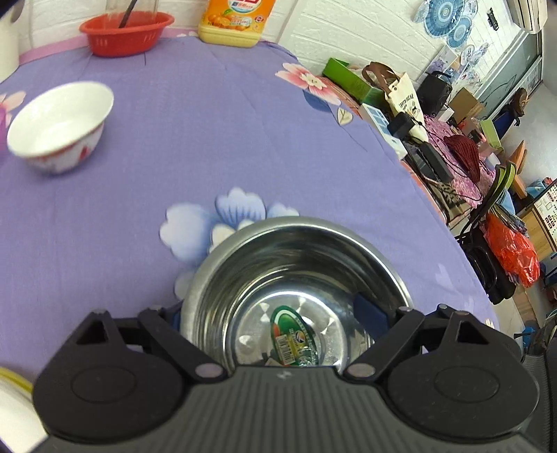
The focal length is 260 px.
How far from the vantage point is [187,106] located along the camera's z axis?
0.273m

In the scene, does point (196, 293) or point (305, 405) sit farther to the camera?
point (196, 293)

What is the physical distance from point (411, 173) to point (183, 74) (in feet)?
1.759

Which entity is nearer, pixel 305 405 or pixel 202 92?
pixel 305 405

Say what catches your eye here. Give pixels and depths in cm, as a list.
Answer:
- cluttered side table (434, 139): 88.3 cm
- purple floral tablecloth (208, 139): 25.5 cm

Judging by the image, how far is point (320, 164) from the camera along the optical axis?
0.301m

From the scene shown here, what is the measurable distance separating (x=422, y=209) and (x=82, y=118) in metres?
0.444

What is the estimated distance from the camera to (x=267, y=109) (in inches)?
12.92

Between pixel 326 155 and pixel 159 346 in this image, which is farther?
pixel 326 155

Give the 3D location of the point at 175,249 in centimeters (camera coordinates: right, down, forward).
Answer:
(-8.2, 1.3, 17.9)

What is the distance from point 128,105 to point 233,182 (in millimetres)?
173

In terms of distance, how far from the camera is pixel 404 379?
5.3cm

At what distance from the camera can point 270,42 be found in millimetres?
512

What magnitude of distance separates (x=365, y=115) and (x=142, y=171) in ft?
1.956

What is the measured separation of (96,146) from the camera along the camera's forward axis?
194 mm

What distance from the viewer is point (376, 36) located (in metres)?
0.684

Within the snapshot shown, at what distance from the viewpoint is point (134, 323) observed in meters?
0.081

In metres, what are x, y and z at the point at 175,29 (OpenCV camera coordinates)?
(-0.249, -0.447, 0.405)
